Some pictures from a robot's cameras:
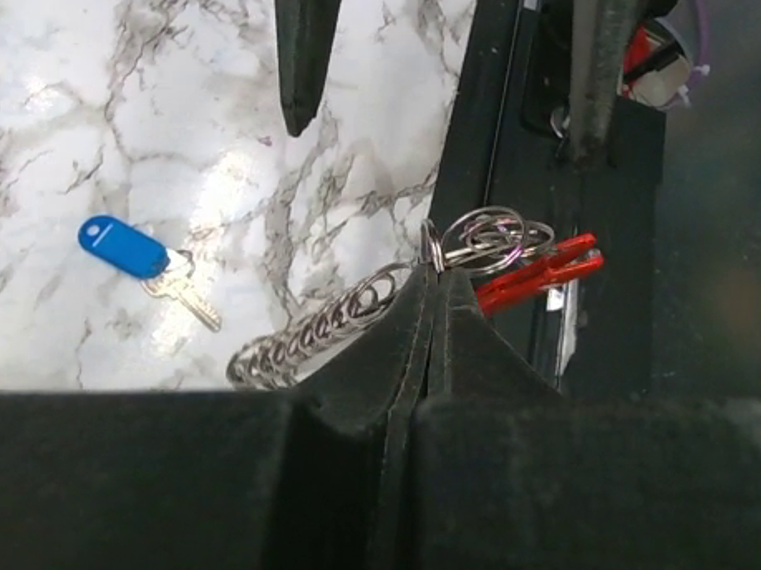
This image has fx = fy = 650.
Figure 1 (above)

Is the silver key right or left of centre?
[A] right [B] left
B
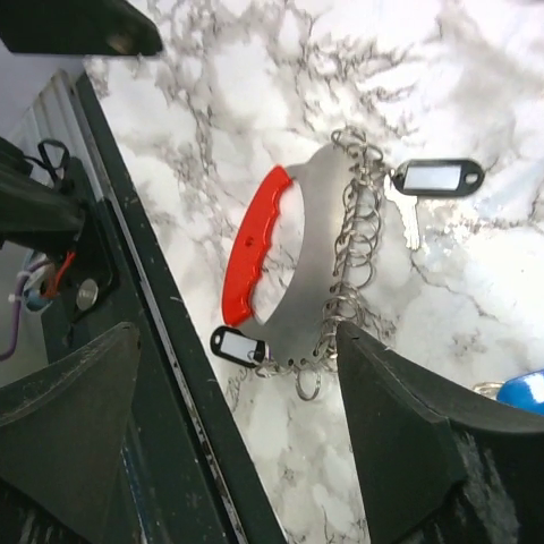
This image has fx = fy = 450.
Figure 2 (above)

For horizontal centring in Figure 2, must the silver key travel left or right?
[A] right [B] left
B
